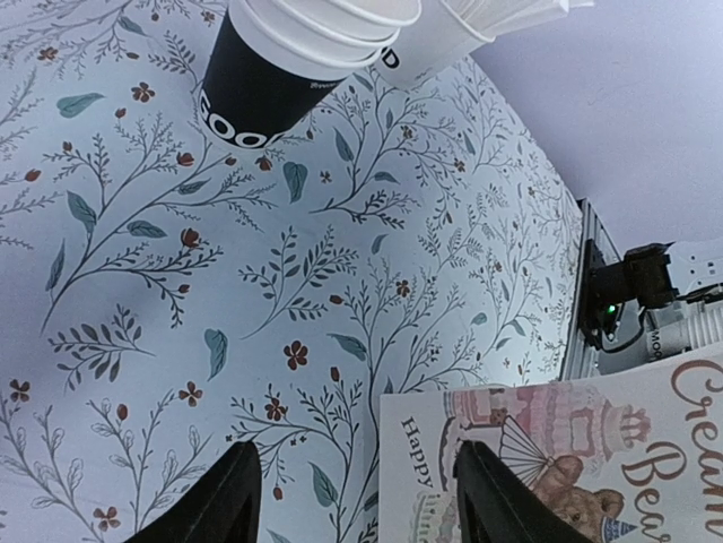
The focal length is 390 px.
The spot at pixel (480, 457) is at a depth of 8.1 cm.
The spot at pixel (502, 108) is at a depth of 53.2 cm.
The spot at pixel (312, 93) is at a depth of 18.8 cm.
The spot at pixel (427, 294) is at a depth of 30.7 cm.
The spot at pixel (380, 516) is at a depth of 20.9 cm.
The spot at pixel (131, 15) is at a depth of 21.8 cm.
